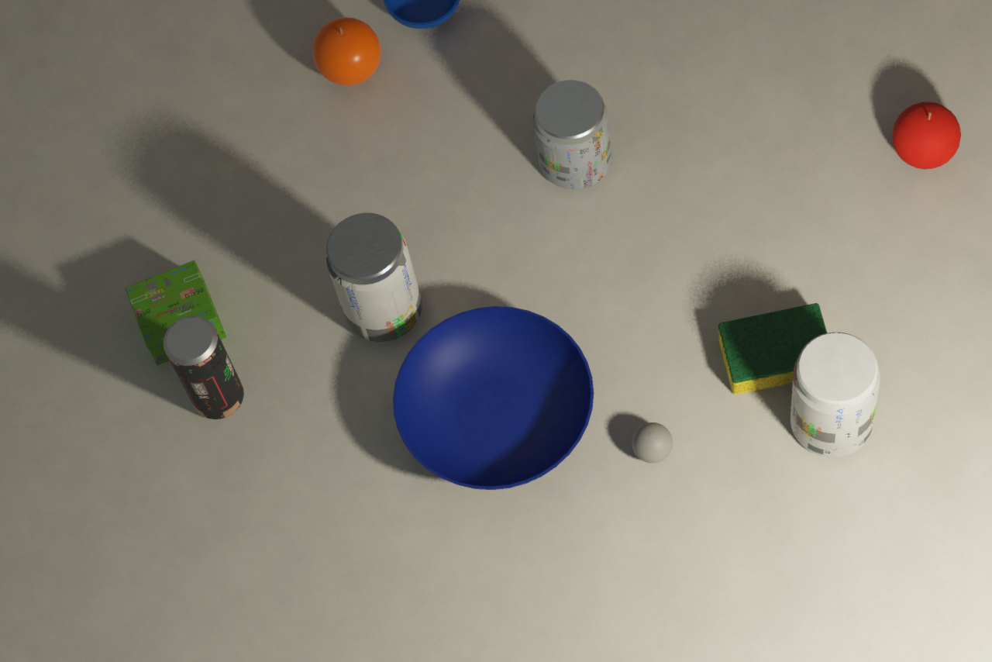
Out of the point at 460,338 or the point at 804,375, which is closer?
the point at 804,375

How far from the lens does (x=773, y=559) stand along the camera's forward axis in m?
2.024

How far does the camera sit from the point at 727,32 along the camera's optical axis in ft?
7.546

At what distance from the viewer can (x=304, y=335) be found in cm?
218.3

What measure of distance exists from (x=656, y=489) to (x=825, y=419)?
0.188 m

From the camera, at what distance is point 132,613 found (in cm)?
206.3

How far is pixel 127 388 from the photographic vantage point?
2.175m

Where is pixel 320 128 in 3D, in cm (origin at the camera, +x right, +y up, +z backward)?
(-19.0, 21.9, -229.5)

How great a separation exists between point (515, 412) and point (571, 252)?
0.191 meters

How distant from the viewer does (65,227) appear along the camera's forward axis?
227.0cm

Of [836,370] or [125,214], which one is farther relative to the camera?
[125,214]

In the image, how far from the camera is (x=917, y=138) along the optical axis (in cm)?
215.1

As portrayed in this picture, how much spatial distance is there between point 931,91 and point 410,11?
57.3 centimetres

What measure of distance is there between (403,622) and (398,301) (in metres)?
0.316

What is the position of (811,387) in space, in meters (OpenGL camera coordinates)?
(0.292, -0.053, -1.965)

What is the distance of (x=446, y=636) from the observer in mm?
2021
